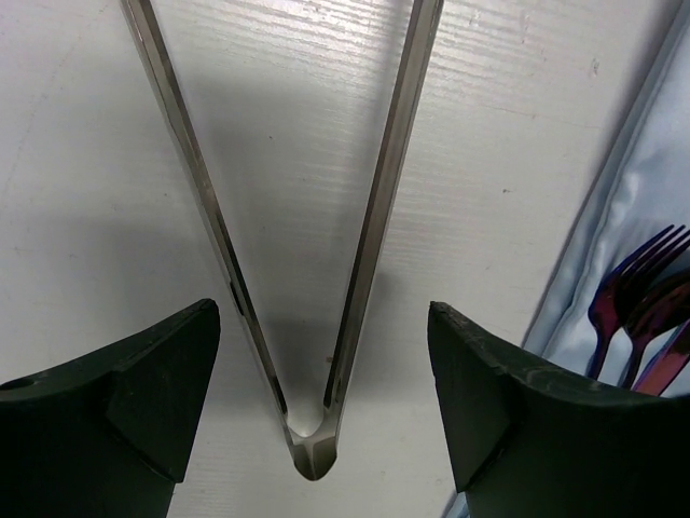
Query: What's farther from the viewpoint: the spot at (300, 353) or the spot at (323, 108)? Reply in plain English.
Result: The spot at (300, 353) is the farther one.
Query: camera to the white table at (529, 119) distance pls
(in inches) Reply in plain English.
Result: Somewhere near 6.0 in.
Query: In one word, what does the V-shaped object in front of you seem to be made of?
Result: Metal
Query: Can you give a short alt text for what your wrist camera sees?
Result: V-shaped tongs between black gripper fingers
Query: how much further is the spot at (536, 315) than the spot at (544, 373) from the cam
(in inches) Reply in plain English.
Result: About 4.3 in.
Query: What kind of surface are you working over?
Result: I'm working over a white, slightly glossy surface with a faint wood-grain texture.
